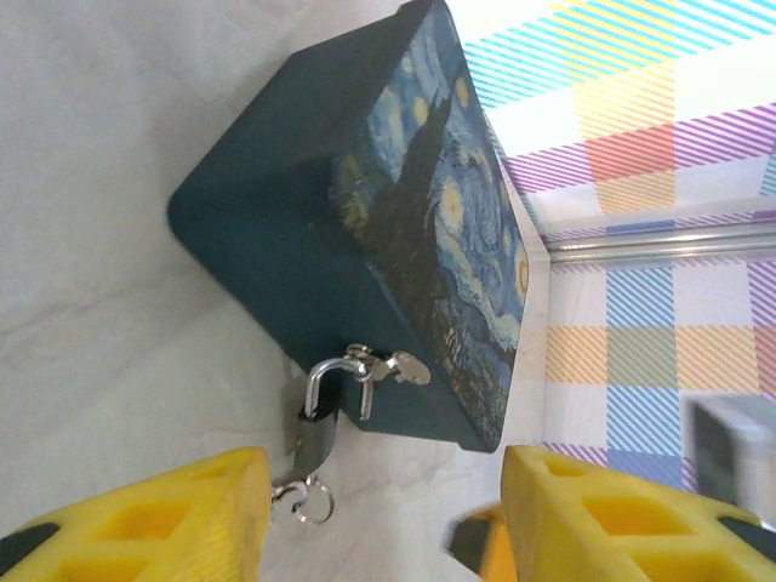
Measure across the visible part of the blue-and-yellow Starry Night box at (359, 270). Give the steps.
Real size ≈ 18.5 cm
Edge pixels: (290, 57), (414, 435)
Size in pixels = √((414 - 290)² + (435 - 57)²) = 398 px
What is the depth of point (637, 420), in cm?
65.2
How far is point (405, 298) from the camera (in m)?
0.15
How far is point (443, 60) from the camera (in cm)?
18.9
